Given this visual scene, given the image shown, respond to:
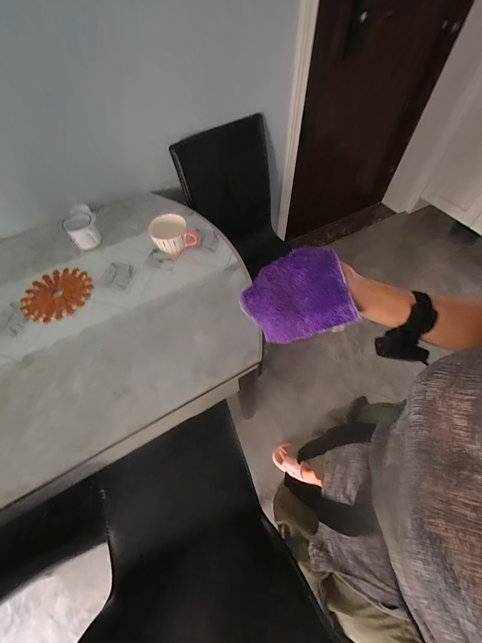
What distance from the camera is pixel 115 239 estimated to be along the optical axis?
0.900m

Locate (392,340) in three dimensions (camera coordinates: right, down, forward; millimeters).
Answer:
(225, 28, 388)

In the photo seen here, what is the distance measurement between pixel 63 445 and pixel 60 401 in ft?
0.307

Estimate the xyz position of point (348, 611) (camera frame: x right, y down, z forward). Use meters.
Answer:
(0.131, 0.351, 0.318)

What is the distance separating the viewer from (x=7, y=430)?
0.531 meters

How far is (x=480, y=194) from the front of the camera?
1.406m

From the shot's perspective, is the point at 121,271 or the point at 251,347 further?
the point at 121,271

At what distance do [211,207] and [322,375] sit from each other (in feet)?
3.166

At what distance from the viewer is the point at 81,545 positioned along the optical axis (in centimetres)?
64.2

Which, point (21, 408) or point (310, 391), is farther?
point (310, 391)

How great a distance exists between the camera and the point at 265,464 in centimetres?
114.4

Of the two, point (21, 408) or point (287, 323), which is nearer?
point (287, 323)

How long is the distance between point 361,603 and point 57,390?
63.4 centimetres

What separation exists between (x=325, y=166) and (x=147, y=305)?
1092mm

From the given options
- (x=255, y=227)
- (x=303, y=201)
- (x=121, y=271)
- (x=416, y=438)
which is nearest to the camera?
(x=416, y=438)

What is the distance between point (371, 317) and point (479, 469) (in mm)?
241

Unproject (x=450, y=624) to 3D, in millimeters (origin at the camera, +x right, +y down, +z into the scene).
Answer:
(121, 176, 152)

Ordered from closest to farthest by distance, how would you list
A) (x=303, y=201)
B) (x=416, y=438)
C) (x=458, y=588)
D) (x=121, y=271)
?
(x=458, y=588) < (x=416, y=438) < (x=121, y=271) < (x=303, y=201)

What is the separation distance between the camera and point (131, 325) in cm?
67.9

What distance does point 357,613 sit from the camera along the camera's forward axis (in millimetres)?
306

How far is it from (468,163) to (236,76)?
1.279m

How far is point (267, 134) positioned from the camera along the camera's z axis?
0.998m

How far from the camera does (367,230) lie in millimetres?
1782
